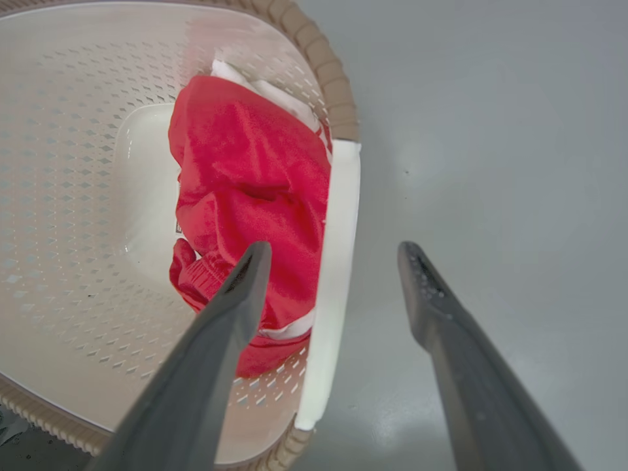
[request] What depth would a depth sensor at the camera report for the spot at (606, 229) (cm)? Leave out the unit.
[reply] 22.3
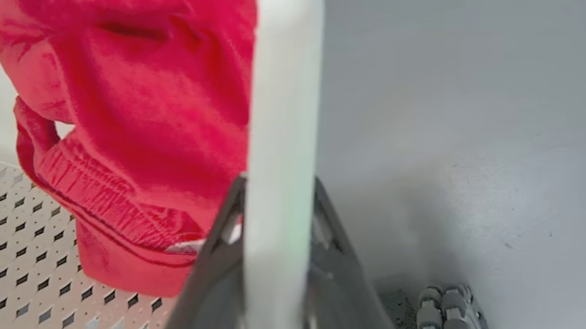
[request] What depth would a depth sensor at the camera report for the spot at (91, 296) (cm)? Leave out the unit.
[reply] 22.8
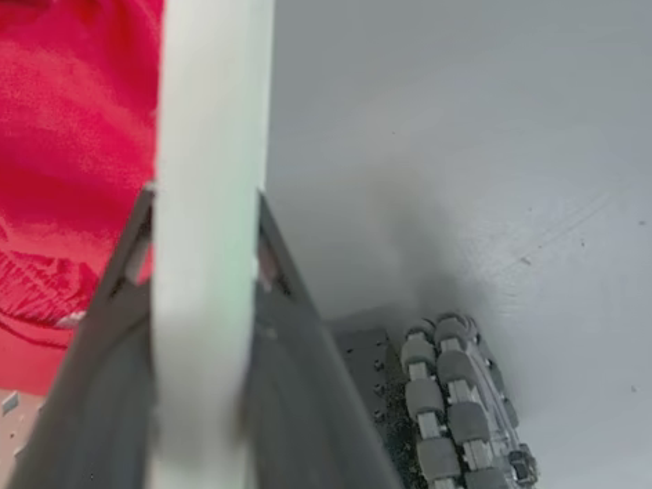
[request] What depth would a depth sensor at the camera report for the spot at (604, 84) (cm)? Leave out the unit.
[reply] 43.4
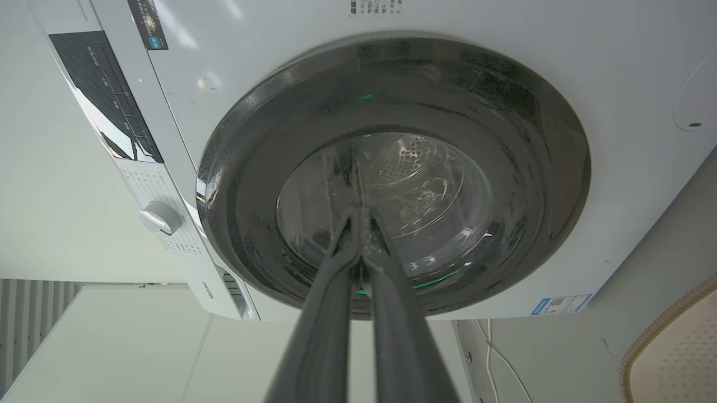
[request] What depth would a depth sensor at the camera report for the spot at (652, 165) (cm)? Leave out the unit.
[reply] 36.8
